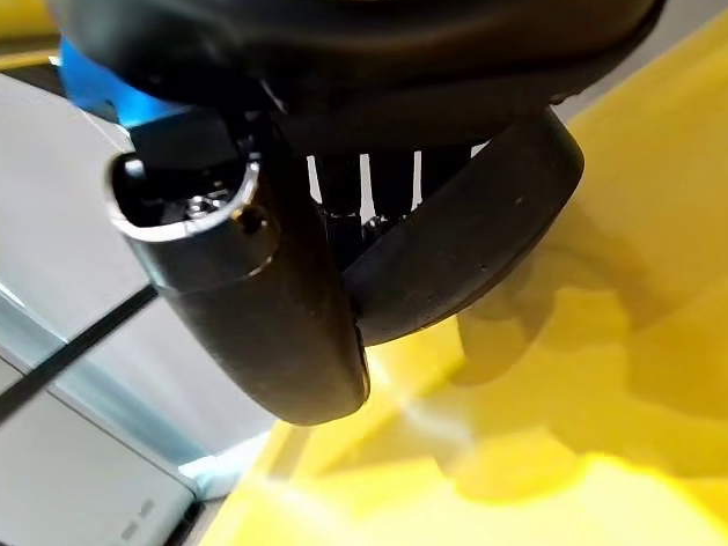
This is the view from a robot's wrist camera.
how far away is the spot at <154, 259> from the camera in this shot 5.1 cm
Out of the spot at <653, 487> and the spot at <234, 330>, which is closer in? the spot at <234, 330>
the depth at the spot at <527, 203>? 7.5 cm
